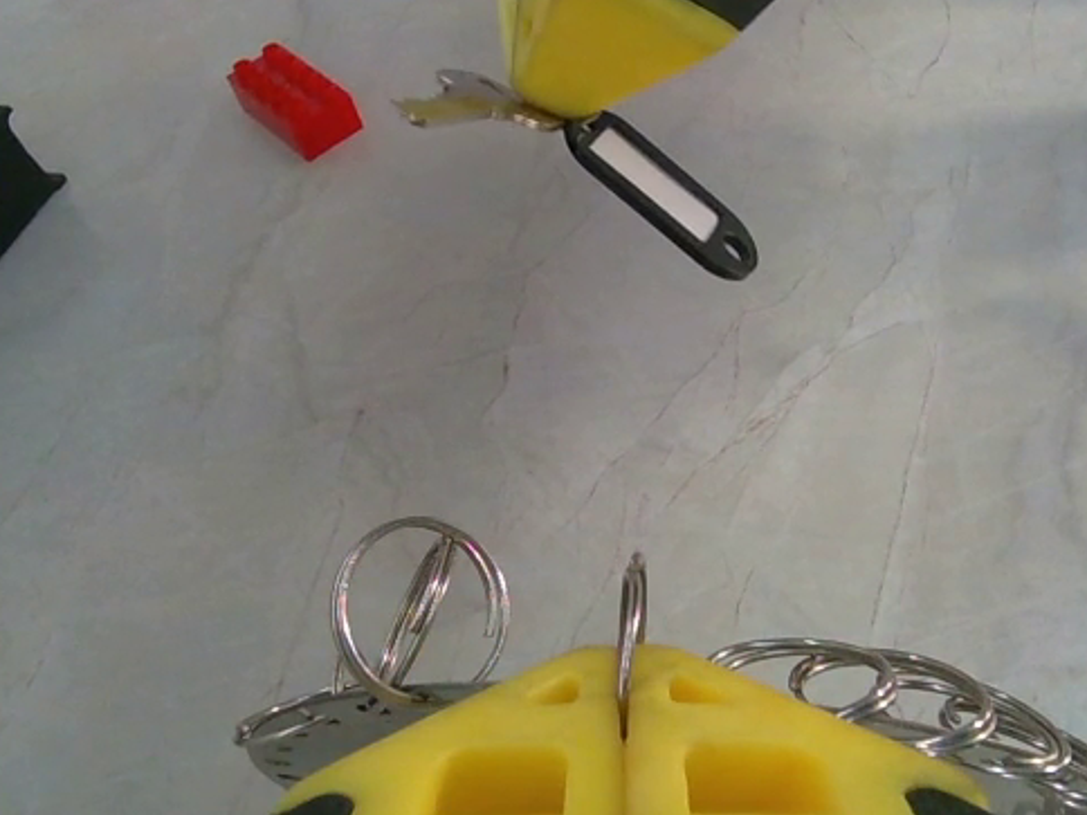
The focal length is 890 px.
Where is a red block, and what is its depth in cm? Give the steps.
Position in the image: (284, 93)
Edges: (271, 129), (317, 71)
Apparent span = √((317 - 271)² + (129 - 71)²) = 74 px
True span ≈ 3.4 cm
Depth = focal length × true span / apparent span = 890 × 3.4 / 74 = 40.9 cm
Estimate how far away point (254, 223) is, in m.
0.381
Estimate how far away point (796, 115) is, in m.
0.387
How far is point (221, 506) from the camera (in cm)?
29.8
